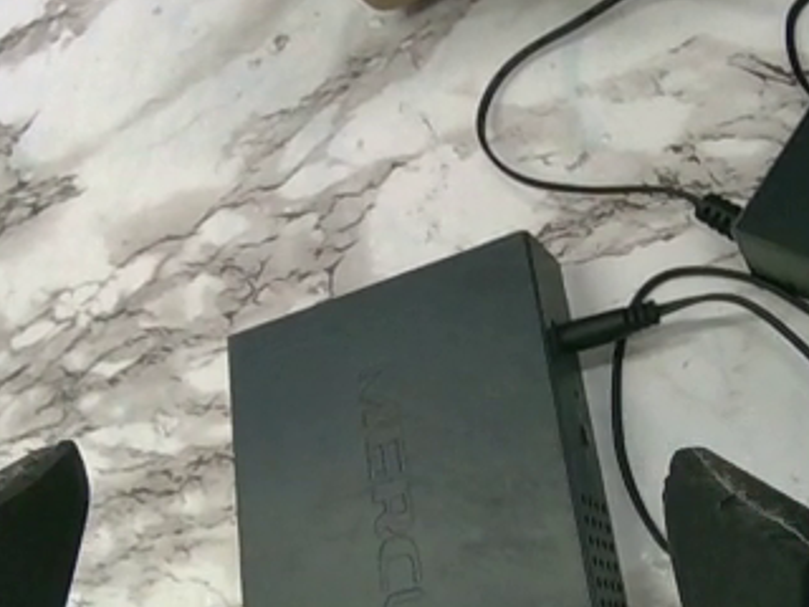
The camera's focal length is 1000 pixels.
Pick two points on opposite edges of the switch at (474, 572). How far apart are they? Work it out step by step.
True span ≈ 10.2 cm
Endpoints: (244, 589), (618, 563)
Span in the image = √((618 - 244)² + (589 - 563)²) = 375 px
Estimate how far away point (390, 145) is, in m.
0.33
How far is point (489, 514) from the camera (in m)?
0.24
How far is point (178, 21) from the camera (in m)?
0.40
